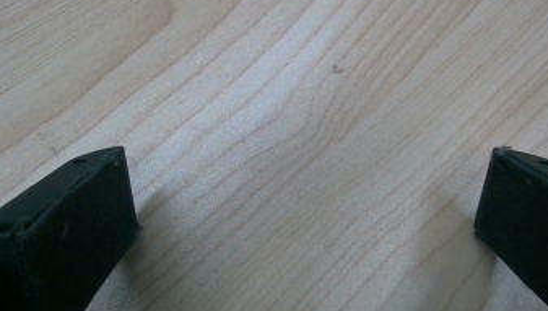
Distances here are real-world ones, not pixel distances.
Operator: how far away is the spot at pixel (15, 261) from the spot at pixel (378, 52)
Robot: 11.4 centimeters
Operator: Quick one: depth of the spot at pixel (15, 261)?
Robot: 5.2 centimeters
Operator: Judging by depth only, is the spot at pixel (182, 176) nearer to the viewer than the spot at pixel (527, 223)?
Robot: no
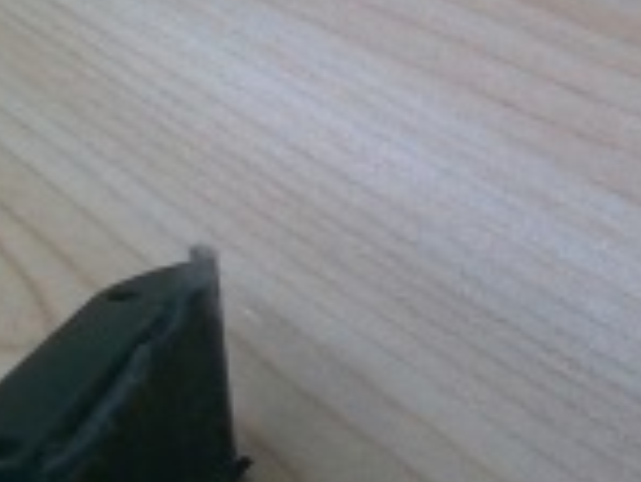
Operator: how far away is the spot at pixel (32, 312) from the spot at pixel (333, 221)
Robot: 4.0 centimeters
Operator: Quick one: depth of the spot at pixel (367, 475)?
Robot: 11.2 centimeters
